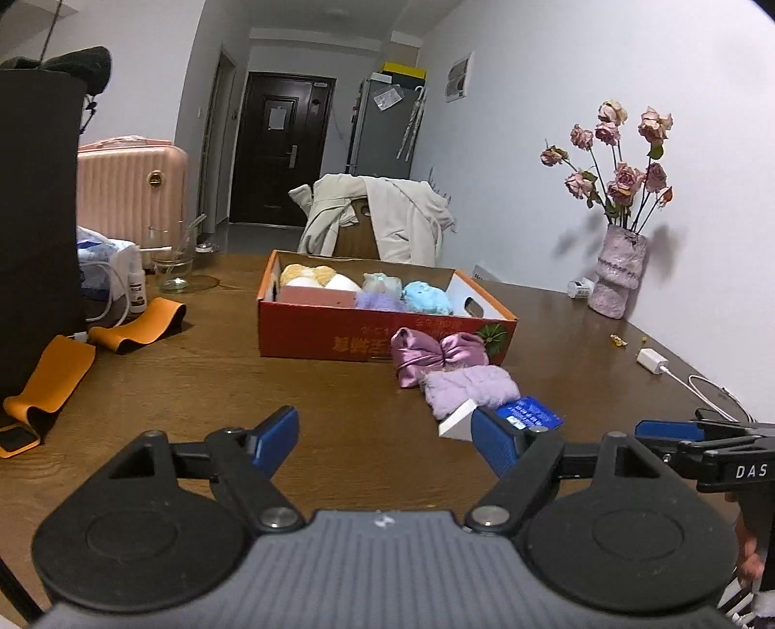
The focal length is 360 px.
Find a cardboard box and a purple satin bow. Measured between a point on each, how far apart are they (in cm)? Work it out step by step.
Cardboard box: at (321, 333), depth ≈ 40.5 cm
Purple satin bow: at (418, 354), depth ≈ 39.8 cm
Gap in the image plane ≈ 11.1 cm
Depth gap = 40.5 − 39.8 = 0.7 cm
Total distance = √(gap in the image plane² + depth gap²) = √(11.1² + 0.7²) = 11.1 cm
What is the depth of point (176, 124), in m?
2.068
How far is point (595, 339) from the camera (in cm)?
65.8
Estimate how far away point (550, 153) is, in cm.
86.5
